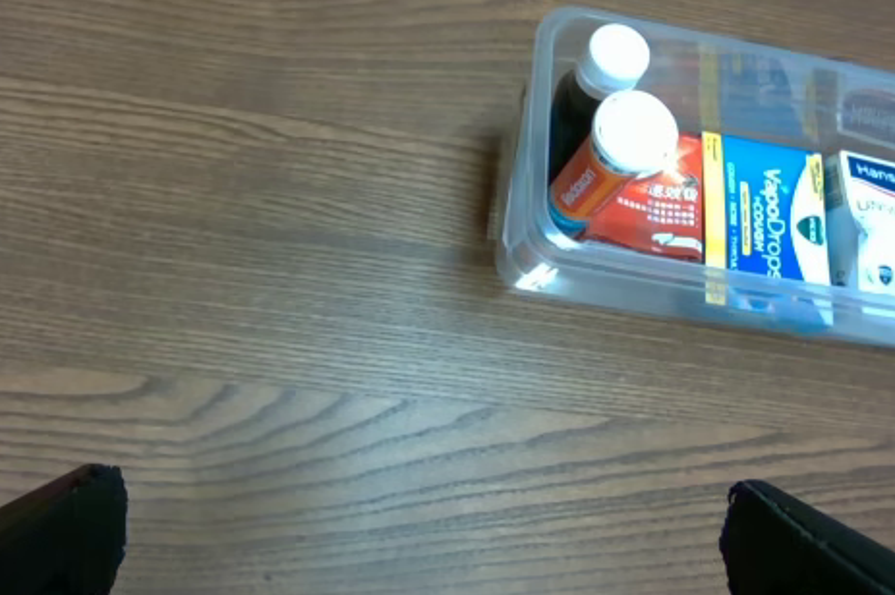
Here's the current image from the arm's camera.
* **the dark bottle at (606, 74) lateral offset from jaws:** Right: 8 cm.
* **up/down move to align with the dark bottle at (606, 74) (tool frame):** Up: 3 cm.
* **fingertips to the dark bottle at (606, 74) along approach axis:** 23 cm.
